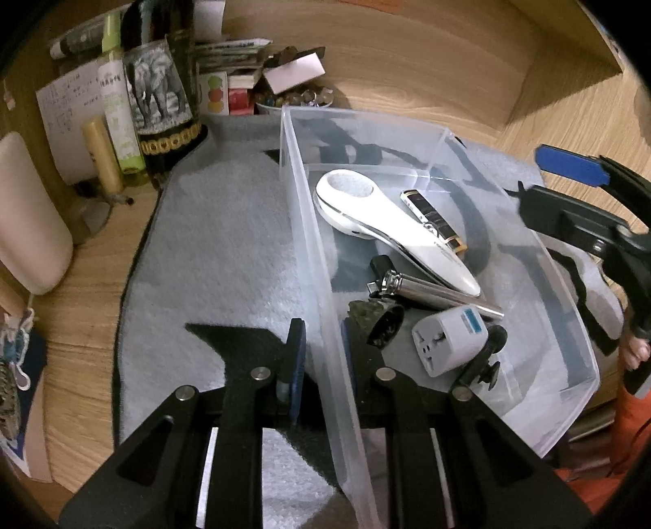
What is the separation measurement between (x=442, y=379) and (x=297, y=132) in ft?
0.70

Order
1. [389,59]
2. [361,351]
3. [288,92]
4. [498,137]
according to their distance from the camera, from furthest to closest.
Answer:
[498,137] > [389,59] > [288,92] > [361,351]

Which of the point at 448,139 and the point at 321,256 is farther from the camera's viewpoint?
the point at 448,139

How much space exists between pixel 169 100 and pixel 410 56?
1.199ft

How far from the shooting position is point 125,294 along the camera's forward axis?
141 millimetres

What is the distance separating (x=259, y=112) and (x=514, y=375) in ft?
1.27

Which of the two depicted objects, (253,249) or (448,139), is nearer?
(253,249)

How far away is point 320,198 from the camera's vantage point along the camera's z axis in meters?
0.18

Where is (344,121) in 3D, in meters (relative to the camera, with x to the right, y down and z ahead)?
(0.016, -0.119, 0.186)

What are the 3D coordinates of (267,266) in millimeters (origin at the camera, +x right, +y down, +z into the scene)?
(-40, 2, 172)

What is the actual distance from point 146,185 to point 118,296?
0.477 feet

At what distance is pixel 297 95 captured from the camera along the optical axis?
0.866 feet

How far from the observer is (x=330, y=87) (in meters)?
0.33

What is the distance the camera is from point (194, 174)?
20.6 centimetres

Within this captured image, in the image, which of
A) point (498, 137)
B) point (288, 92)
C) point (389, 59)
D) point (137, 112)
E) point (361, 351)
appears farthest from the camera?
point (498, 137)

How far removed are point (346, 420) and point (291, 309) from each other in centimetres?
10.1

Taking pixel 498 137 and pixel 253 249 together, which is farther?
pixel 498 137

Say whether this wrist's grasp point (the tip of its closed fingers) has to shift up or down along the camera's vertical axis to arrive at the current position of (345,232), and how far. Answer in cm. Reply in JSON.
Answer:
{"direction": "up", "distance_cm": 5.8}

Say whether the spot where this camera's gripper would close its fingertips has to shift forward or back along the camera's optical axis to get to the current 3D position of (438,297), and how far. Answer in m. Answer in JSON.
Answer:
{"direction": "forward", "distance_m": 0.023}

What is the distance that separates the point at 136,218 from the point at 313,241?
216mm

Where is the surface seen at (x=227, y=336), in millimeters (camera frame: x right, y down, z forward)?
(-59, 44, 138)

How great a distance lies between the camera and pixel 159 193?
0.21 metres

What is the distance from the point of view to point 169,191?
0.613 ft

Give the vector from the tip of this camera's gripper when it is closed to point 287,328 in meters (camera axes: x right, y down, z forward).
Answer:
(-0.023, 0.005, 0.017)

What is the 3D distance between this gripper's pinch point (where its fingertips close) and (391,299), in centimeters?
4.8

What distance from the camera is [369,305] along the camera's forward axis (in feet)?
0.46

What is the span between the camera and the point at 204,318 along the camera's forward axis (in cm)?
14.3
